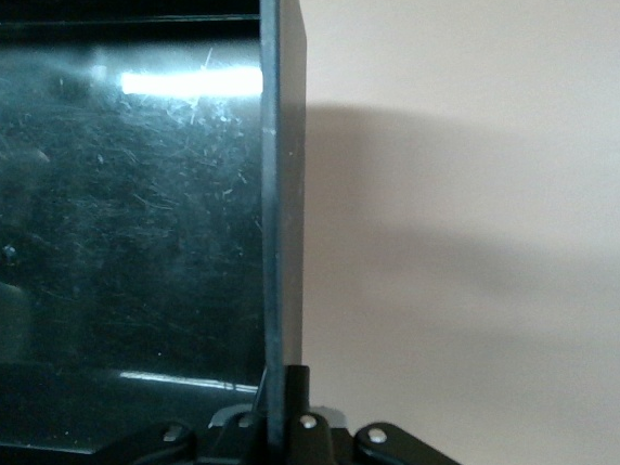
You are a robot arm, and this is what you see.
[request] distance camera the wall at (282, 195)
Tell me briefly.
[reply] The wall at (282, 195) has a depth from the camera of 0.110 m.
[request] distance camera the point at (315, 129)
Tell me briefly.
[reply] The point at (315, 129) has a depth from the camera of 0.302 m.
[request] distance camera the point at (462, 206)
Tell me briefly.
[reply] The point at (462, 206) has a depth from the camera of 0.298 m.
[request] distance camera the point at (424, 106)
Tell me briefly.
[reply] The point at (424, 106) has a depth from the camera of 0.289 m.
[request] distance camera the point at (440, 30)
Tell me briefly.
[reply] The point at (440, 30) has a depth from the camera of 0.279 m.
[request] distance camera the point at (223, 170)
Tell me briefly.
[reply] The point at (223, 170) has a depth from the camera of 0.207 m.
